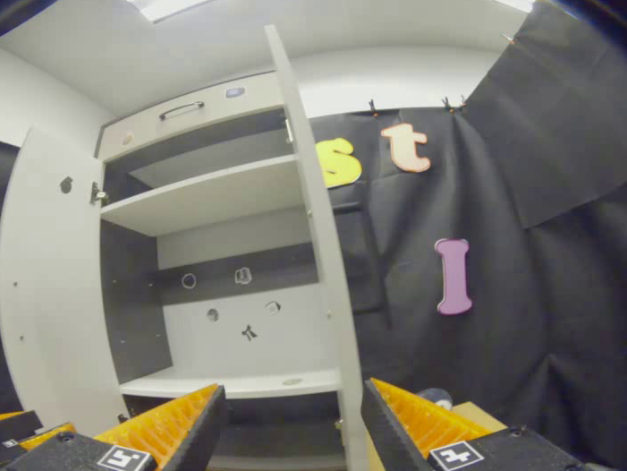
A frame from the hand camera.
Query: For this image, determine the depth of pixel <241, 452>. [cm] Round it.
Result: Roughly 47 cm.
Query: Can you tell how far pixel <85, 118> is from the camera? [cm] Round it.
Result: Depth: 151 cm.
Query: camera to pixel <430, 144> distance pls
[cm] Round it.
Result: Roughly 107 cm from the viewpoint.
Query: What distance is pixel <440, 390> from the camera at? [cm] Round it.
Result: Depth: 50 cm.
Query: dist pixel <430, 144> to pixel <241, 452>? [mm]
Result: ~1333 mm
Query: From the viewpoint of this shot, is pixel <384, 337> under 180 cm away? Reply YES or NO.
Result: YES.
